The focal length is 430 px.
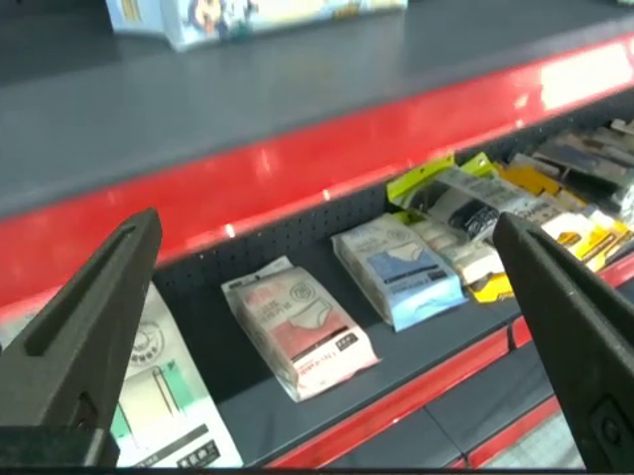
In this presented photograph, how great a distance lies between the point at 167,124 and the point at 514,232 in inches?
7.11

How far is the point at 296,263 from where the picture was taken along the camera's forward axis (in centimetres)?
70.9

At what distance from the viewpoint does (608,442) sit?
0.08 meters

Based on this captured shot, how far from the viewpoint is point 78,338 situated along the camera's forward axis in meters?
0.08

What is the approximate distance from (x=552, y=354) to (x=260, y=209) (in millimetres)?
164

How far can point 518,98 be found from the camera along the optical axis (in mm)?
300

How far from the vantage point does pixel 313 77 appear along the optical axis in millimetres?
267

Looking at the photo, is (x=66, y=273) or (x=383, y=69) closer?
(x=66, y=273)

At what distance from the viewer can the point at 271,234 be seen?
0.70 metres

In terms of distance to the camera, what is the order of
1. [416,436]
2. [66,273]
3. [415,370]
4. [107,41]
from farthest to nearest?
[416,436] → [415,370] → [107,41] → [66,273]

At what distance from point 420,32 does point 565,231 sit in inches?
19.45

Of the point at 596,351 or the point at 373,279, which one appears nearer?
the point at 596,351

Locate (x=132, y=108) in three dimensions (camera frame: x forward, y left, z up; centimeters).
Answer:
(24.5, 10.5, 7.3)

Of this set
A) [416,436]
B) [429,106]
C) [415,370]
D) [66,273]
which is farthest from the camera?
[416,436]

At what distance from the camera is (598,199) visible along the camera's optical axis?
755mm

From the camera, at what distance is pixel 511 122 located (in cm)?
30.4

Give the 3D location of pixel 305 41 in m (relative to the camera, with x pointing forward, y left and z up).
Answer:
(0.317, 0.009, 0.141)

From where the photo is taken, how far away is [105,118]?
9.40 inches

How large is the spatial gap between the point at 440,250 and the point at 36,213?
1.923ft

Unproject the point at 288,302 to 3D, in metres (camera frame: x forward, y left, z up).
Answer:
(0.607, 0.040, -0.091)

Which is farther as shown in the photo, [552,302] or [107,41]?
[107,41]

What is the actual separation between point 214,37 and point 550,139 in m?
0.80

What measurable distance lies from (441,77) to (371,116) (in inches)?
2.14
